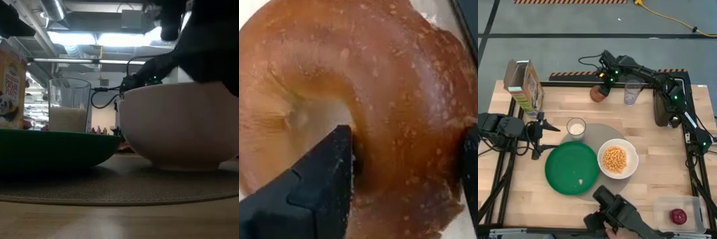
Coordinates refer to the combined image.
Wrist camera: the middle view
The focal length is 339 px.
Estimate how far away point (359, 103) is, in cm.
10.3
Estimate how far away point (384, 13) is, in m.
0.108
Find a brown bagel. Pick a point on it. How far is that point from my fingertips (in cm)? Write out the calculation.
Where the fingertips would meet: pixel (397, 146), depth ≈ 10.9 cm
Brown bagel: pixel (344, 89), depth ≈ 10.5 cm
Ahead = object depth - fingertip depth = 10.5 - 10.9 = -0.4 cm
Right of the fingertips ≈ -1.7 cm
Down from the fingertips ≈ -1.8 cm
Total distance = sqrt(ahead^2 + right^2 + down^2) = sqrt((-0.4)^2 + (-1.7)^2 + (-1.8)^2) = 2.5 cm
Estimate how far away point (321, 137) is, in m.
0.119
